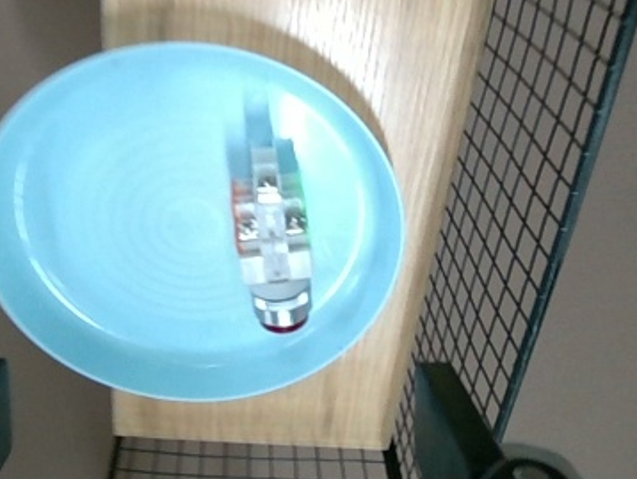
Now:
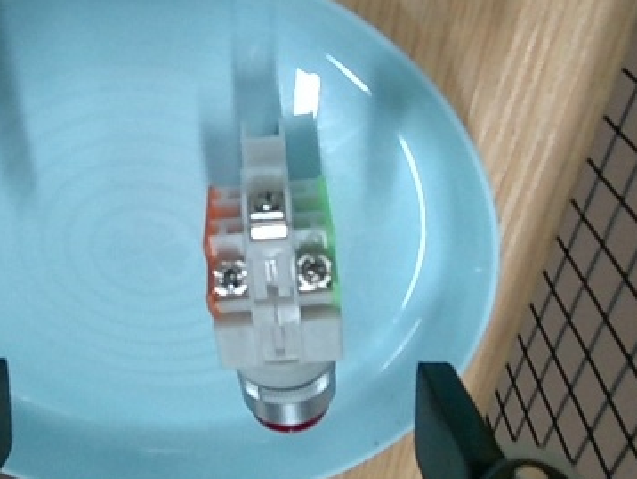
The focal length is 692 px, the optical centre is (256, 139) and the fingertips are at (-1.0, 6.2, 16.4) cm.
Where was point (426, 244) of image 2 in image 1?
[364, 216]
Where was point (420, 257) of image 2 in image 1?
[361, 224]
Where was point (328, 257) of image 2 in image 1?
[302, 216]
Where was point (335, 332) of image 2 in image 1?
[308, 260]
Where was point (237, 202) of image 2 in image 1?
[249, 185]
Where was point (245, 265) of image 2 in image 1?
[255, 220]
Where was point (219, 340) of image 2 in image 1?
[241, 270]
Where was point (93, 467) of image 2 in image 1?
[153, 378]
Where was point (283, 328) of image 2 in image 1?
[279, 257]
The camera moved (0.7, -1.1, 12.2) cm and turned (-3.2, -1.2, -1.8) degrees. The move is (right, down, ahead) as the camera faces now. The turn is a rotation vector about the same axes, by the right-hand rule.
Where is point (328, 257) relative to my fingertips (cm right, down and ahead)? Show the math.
In image 1: (302, 216)
Lens distortion: small
With the camera's turn undone = (302, 216) rotated by (3.2, 1.2, 1.8) degrees = (315, 179)
Shift in y = 179 - 257 = -78 px
Pixels from centre = 179 - 139 = 40 px
Depth = (focal length · move down - pixels from centre · move ahead) / shift = (692 · (-1.1) - 40 · 12.2) / (-78) = (-761.2 - 488) / (-78) = -1249.2 / (-78) = 16.0 cm
Right of the camera = (x - centre x) · depth / focal length = (328 - 256) · 16.0 / 692 = 1.7 cm
Down from the camera = (y - centre y) · depth / focal length = (257 - 139) · 16.0 / 692 = 2.7 cm
Offset = (right, down, depth) - fingertips = (1.7, 2.7, 16.0) - (-1.0, 6.2, 16.4) = (2.7, -3.5, -0.4) cm
If I closed now, would that point be between the fingertips? no
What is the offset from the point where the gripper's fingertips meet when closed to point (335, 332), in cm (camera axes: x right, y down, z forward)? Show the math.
In image 1: (308, 260)
Lens distortion: small
With the camera's turn undone = (308, 260) rotated by (3.2, 1.2, 1.8) degrees = (319, 222)
Shift in y = 222 - 332 = -110 px
Pixels from centre = 222 - 139 = 83 px
Depth = (focal length · move down - pixels from centre · move ahead) / shift = (692 · (-1.1) - 83 · 12.2) / (-110) = (-761.2 - 1012.6) / (-110) = -1773.8 / (-110) = 16.1 cm
Right of the camera = (x - centre x) · depth / focal length = (335 - 256) · 16.1 / 692 = 1.8 cm
Down from the camera = (y - centre y) · depth / focal length = (332 - 139) · 16.1 / 692 = 4.5 cm
Offset = (right, down, depth) - fingertips = (1.8, 4.5, 16.1) - (-1.0, 6.2, 16.4) = (2.8, -1.7, -0.3) cm
If I closed now, would that point be between the fingertips? maybe
